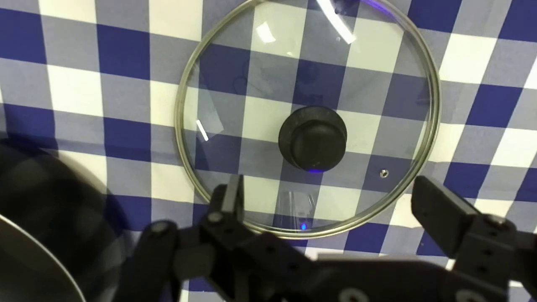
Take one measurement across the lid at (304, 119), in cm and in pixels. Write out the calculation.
Actual size ≈ 24.7 cm
Edges: (175, 119), (438, 119)
Size in the image = 438 − 175 = 263 px
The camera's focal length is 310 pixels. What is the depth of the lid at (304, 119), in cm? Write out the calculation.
Depth = focal length × actual size ÷ size in the image = 310 × 24.7 ÷ 263 = 29.1 cm
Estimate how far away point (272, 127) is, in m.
0.296
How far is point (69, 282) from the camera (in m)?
0.343
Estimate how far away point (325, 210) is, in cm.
33.2
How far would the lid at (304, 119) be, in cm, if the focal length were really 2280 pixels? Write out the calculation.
Depth = focal length × actual size ÷ size in the image = 2280 × 24.7 ÷ 263 = 214.1 cm
